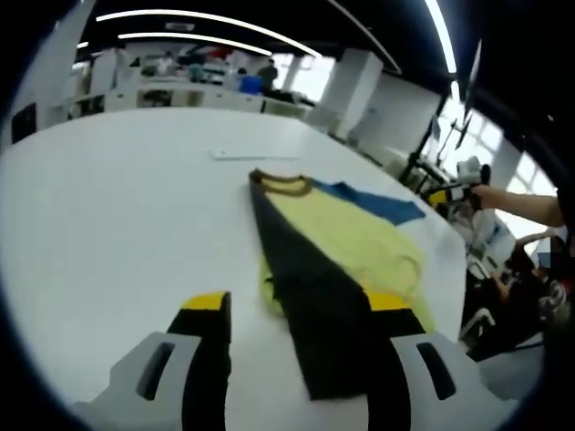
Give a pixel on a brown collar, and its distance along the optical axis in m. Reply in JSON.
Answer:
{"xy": [279, 182], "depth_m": 0.368}

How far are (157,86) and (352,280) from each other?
2528 mm

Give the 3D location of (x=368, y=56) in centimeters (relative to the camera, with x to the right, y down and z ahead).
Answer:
(175.5, -349.8, 291.6)

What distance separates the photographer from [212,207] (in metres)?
0.260

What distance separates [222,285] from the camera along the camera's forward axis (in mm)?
175

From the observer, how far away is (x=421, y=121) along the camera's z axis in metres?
3.334

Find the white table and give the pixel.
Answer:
[104, 198]

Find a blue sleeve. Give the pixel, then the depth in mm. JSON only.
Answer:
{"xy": [377, 202], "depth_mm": 464}

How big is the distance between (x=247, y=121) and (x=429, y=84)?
4958 mm

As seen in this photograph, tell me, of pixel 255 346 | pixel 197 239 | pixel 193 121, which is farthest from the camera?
pixel 193 121

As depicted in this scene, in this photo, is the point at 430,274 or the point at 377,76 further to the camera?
the point at 377,76

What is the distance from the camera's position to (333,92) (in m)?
3.817

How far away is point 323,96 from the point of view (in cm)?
407.8

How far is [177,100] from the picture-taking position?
10.301 feet

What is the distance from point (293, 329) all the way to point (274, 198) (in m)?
0.213

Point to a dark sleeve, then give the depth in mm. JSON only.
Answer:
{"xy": [305, 290], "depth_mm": 179}

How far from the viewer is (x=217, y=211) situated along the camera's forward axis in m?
0.257

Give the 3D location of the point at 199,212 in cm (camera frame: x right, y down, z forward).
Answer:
(-11.9, -0.3, 24.2)

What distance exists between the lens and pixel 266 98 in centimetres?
216.9

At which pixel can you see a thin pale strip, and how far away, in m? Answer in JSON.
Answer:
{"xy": [254, 155], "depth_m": 0.453}

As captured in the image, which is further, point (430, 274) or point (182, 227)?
point (430, 274)

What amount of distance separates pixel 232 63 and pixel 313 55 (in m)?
2.438
